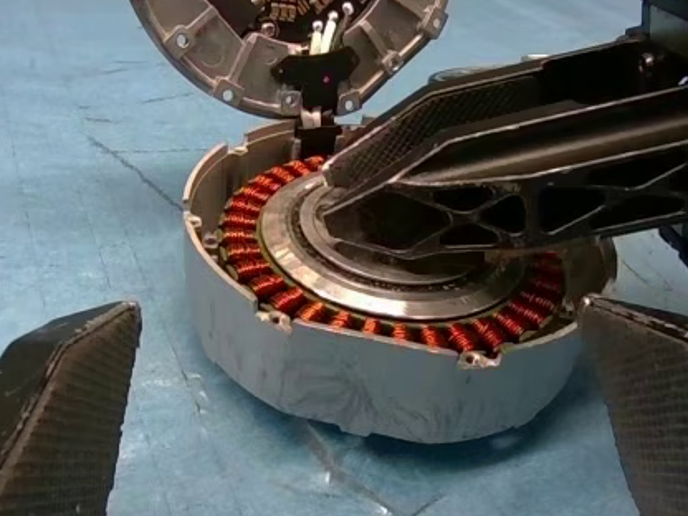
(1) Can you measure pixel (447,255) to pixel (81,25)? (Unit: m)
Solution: Straight line: 0.239 m.
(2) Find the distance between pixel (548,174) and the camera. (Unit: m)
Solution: Roughly 0.113 m from the viewpoint.
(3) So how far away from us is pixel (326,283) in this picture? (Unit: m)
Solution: It's 0.131 m away.
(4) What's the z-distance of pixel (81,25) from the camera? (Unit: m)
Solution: It's about 0.298 m away.
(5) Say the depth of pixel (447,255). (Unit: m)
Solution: About 0.142 m from the camera.
